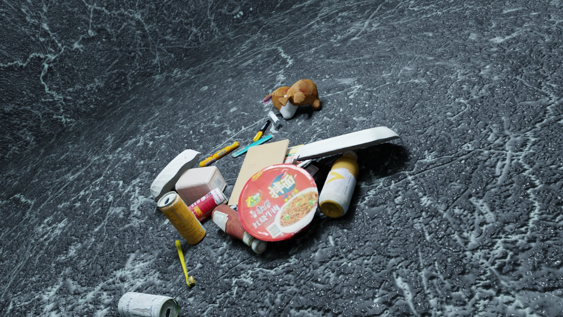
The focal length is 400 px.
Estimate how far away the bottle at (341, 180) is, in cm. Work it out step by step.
Opposite edges: (350, 150), (329, 216)
Actual size: about 16.2 cm
Apparent size = sqrt((350 - 329)^2 + (216 - 150)^2) = 69 px
Depth = focal length * actual size / apparent size = 400 * 16.2 / 69 = 93.9 cm
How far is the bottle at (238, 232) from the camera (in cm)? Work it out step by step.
Opposite edges: (215, 207), (262, 252)
Actual size: about 15.8 cm
Apparent size = sqrt((262 - 215)^2 + (252 - 207)^2) = 65 px
Depth = focal length * actual size / apparent size = 400 * 15.8 / 65 = 97.2 cm
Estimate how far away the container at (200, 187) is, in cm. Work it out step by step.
Opposite edges: (177, 192), (221, 173)
Actual size: about 14.2 cm
Apparent size = sqrt((221 - 177)^2 + (192 - 173)^2) = 48 px
Depth = focal length * actual size / apparent size = 400 * 14.2 / 48 = 118.3 cm
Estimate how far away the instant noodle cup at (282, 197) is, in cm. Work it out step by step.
Opposite edges: (237, 203), (317, 203)
Actual size: about 18.6 cm
Apparent size = 317 - 237 = 80 px
Depth = focal length * actual size / apparent size = 400 * 18.6 / 80 = 93.0 cm
